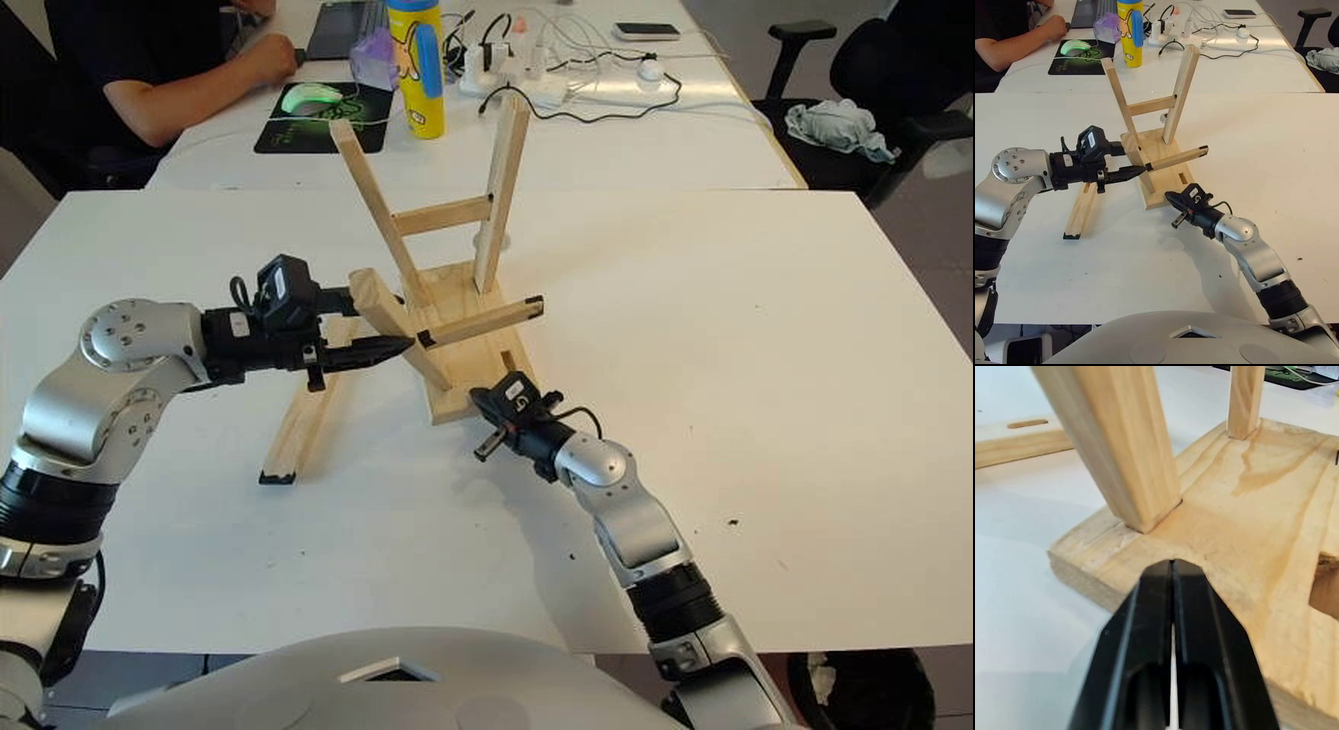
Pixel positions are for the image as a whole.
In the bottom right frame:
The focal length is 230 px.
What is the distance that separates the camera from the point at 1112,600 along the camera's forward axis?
105mm

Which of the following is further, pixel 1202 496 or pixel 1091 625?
pixel 1202 496

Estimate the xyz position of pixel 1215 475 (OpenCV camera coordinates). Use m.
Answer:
(0.042, -0.051, 0.164)

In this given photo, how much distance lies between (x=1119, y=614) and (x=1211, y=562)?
0.056m

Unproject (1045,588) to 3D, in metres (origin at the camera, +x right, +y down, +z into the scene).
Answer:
(-0.060, 0.022, 0.126)

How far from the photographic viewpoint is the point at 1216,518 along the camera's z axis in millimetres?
129

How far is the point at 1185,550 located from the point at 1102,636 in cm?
6.1

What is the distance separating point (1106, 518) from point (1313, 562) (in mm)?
108

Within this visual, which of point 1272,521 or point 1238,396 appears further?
point 1238,396

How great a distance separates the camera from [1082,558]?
0.355 ft

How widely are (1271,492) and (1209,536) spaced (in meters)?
0.064

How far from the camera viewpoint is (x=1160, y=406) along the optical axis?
0.101 m

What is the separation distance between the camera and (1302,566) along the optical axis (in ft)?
0.354

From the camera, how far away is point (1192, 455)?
188mm

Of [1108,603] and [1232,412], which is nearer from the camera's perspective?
[1108,603]

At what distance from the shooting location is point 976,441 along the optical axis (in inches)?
7.66

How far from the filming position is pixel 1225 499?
0.143 m
